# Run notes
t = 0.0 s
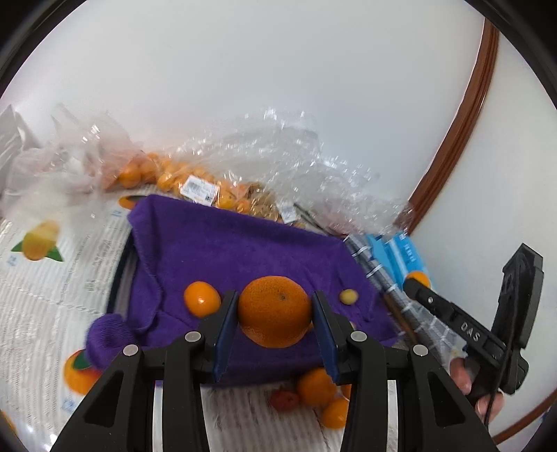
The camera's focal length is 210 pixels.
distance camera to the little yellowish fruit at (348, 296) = 28.9 centimetres.
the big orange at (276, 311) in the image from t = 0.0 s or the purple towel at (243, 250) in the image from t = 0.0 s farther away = The purple towel.
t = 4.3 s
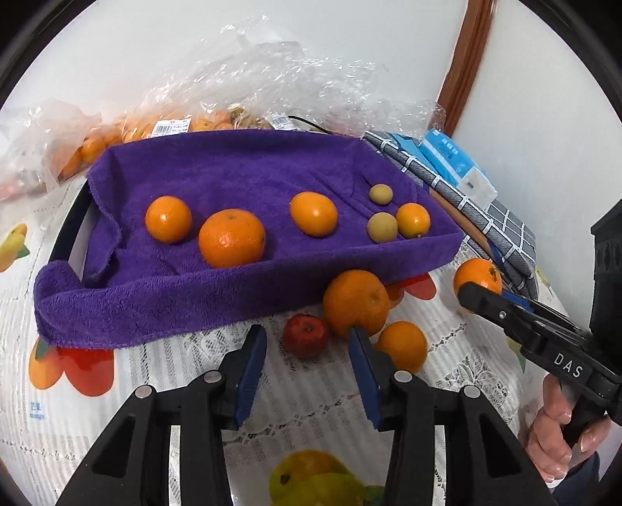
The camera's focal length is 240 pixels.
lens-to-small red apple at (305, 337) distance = 11.7 centimetres.
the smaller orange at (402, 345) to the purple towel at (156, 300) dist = 12.5 centimetres.
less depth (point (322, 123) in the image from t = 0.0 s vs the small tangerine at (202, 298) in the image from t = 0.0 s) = The small tangerine at (202, 298) in the image from t = 0.0 s.
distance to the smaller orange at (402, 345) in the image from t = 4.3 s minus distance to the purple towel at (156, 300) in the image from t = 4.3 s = 2.2 centimetres.
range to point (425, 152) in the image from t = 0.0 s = 51.4 centimetres.
